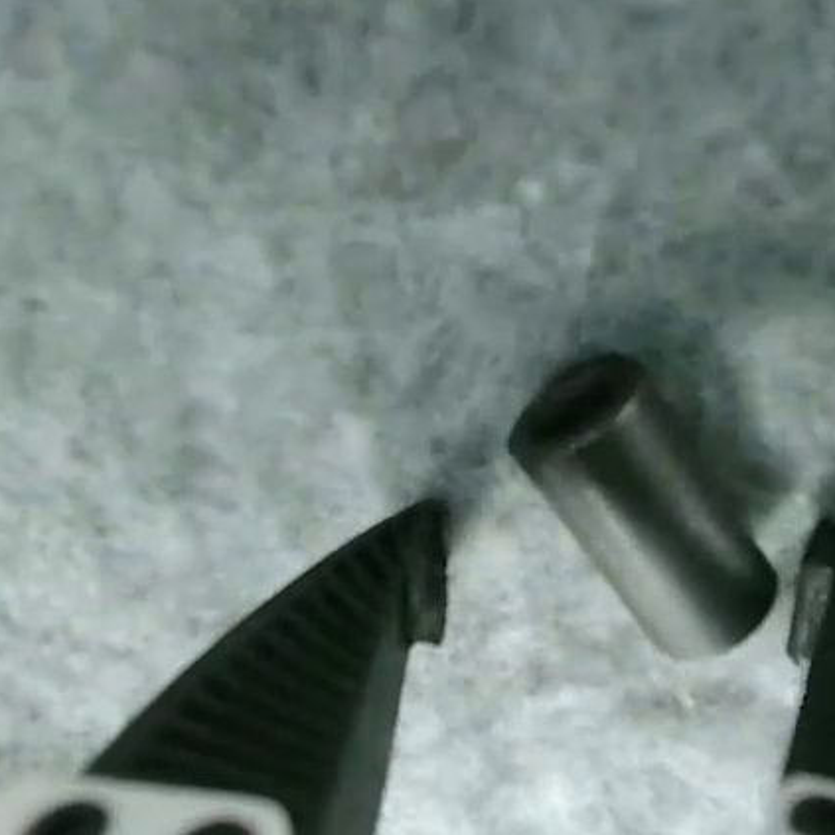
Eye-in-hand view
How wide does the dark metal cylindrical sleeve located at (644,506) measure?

18 mm

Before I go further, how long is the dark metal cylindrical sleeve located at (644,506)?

39 mm

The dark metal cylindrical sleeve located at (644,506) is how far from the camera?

97 mm

